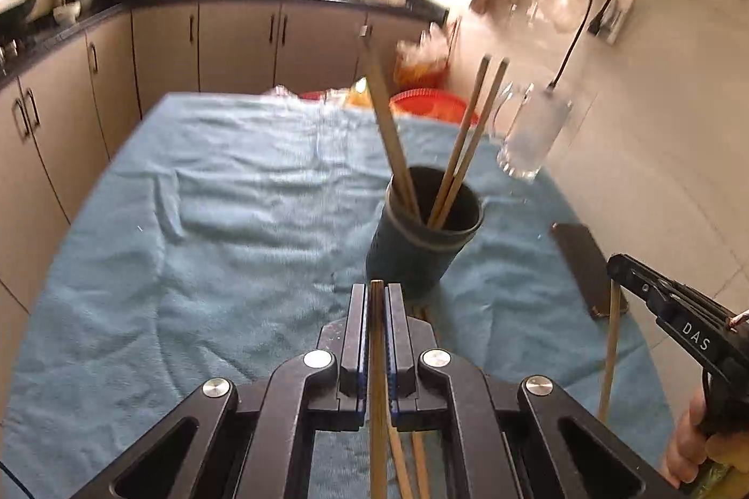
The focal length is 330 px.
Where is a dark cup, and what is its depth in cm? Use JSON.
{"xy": [407, 253], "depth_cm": 26.3}
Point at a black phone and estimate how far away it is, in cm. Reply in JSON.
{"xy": [583, 256], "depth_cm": 40.4}
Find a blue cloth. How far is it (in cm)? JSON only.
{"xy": [211, 253], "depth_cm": 28.9}
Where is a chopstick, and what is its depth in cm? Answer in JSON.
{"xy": [467, 159], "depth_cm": 28.3}
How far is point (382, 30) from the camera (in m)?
1.30
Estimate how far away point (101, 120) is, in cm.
97.7
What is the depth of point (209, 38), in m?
1.18
